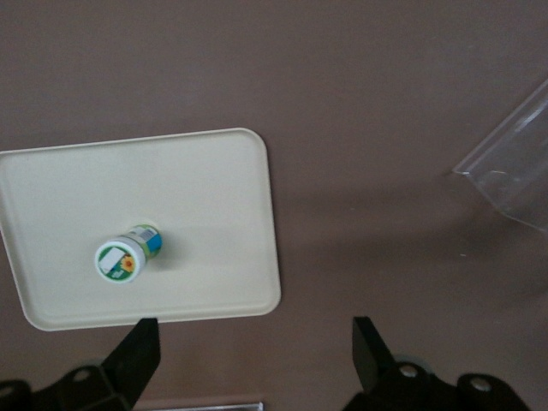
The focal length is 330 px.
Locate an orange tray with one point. No orange tray in view.
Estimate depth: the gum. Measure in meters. 0.389
